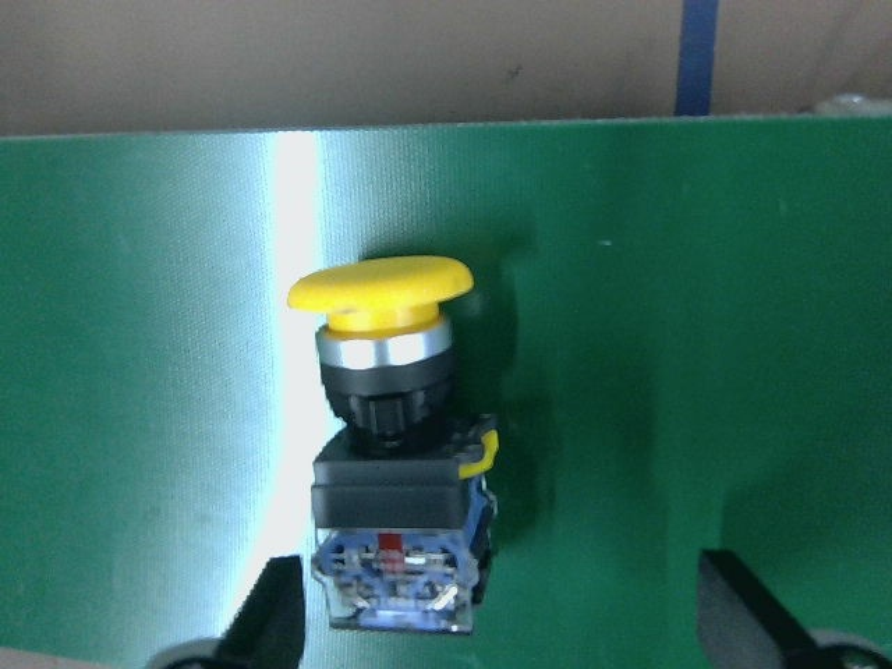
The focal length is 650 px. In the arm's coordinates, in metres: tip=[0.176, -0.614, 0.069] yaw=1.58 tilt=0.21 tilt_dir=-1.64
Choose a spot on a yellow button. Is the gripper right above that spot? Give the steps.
Yellow button: pixel (385, 296)
Going straight down, the gripper lands at: (496, 567)
Error right in the picture ~ -0.017 m
Error up in the picture ~ 0.068 m
Picture right, in the arm's axes = (cos(yaw), sin(yaw)) = (cos(1.58), sin(1.58)) = (-0.009, 1.000)
Picture up, in the arm's axes = (-sin(yaw), cos(yaw)) = (-1.000, -0.009)
Move = error right * picture right + error up * picture up = -0.017 * (-0.009, 1.000) + 0.068 * (-1.000, -0.009) = (-0.068, -0.018) m
Goal = tip + move = (0.176, -0.614) + (-0.068, -0.018) = (0.108, -0.632) m
Length of the move = sqrt((-0.068)**2 + (-0.018)**2) = 0.070 m
Lined up (within 0.02 m)? 0.070 >= 0.02, so no
